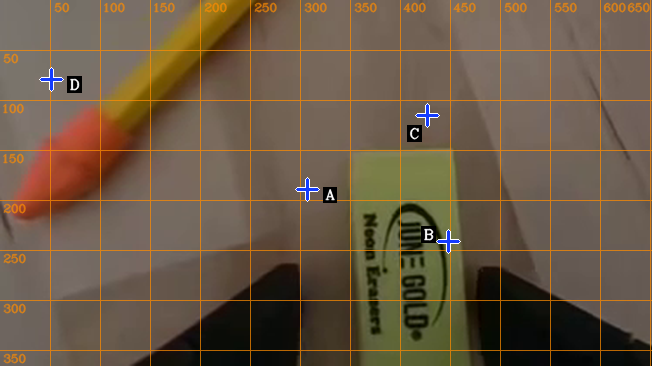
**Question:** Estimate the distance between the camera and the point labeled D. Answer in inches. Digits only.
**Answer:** 4.3

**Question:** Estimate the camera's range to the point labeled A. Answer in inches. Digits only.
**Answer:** 4.2

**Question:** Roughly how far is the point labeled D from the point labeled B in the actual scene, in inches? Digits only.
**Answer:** 3.2

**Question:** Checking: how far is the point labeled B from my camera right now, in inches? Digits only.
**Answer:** 4.0

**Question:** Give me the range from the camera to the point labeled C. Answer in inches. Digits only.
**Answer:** 4.3

